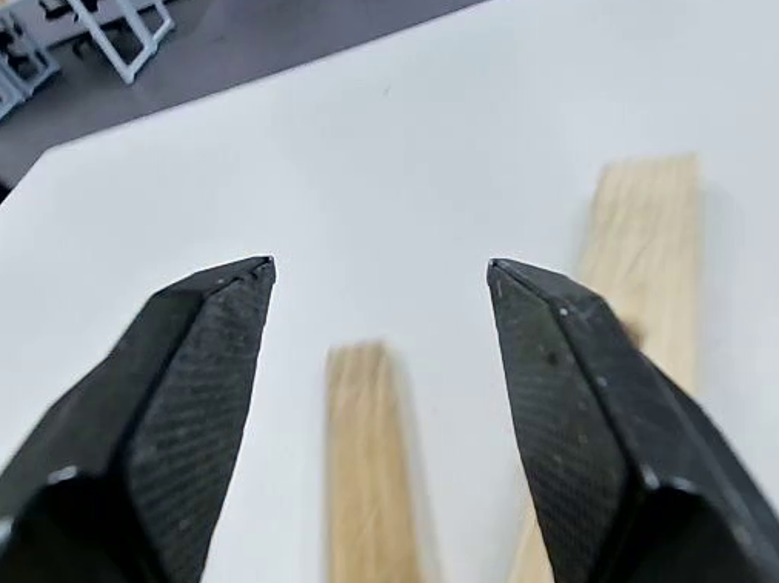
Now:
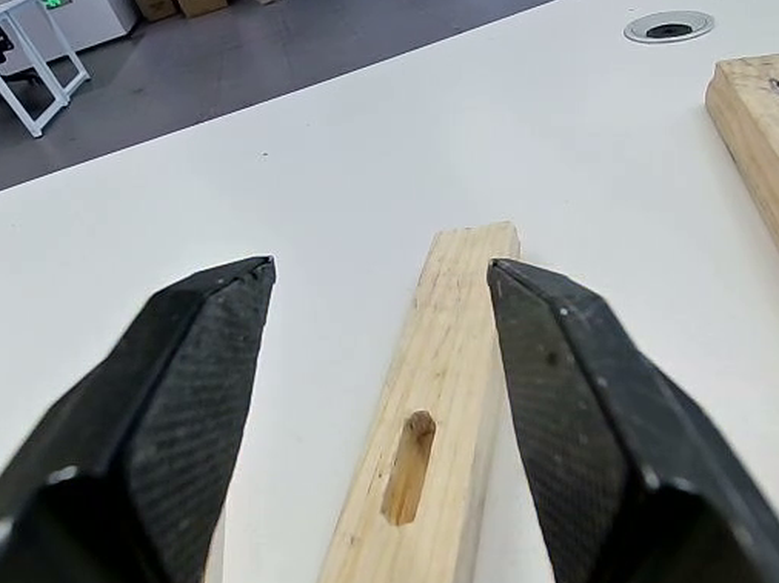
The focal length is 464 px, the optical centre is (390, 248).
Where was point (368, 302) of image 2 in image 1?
[530, 230]
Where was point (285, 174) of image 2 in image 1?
[420, 110]
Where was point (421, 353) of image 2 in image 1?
[610, 273]
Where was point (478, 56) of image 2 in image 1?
out of view
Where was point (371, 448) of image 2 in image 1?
hidden
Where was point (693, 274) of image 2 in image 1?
out of view
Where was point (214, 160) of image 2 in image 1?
[345, 97]
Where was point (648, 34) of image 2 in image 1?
out of view
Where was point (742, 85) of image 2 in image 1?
out of view
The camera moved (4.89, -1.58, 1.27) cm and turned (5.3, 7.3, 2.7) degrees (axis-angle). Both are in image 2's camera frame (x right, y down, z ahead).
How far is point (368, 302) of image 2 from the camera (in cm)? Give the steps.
Same point in image 1: (530, 230)
Lens distortion: small
With the camera's turn undone = (530, 230) rotated by (-5.3, -7.3, -2.7) degrees = (468, 268)
Shift in x = 468 − 368 = 100 px
Pixels from centre = 468 − 390 = 78 px
Depth = (focal length × move right − pixels from centre × move ahead) ÷ shift = (464 × 4.89 − 78 × 1.27) ÷ 100 = (2268.96 − 99.06) ÷ 100 = 2169.9 ÷ 100 = 21.7 cm
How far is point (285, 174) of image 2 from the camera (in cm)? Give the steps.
Same point in image 1: (420, 110)
Lens distortion: small
With the camera's turn undone = (420, 110) rotated by (-5.3, -7.3, -2.7) degrees = (355, 156)
Shift in x = 355 − 285 = 70 px
Pixels from centre = 355 − 390 = -35 px
Depth = (focal length × move right − pixels from centre × move ahead) ÷ shift = (464 × 4.89 − (-35) × 1.27) ÷ 70 = (2268.96 − (-44.45)) ÷ 70 = 2313.41 ÷ 70 = 33.0 cm
